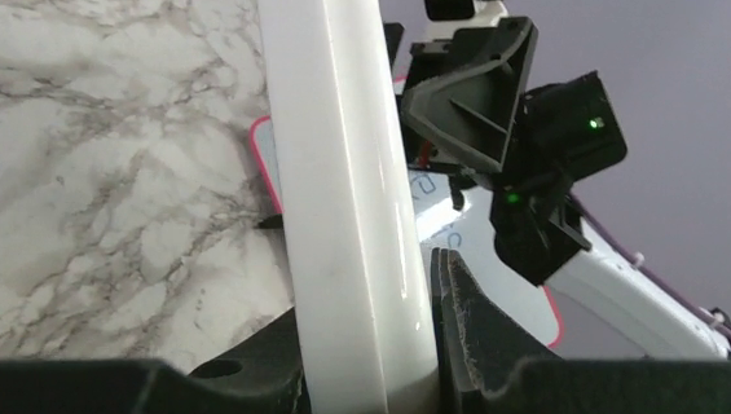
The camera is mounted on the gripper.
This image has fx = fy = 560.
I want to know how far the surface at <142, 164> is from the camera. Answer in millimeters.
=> 575
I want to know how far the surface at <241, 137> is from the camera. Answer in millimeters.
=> 718
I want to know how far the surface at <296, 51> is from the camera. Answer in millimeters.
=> 81
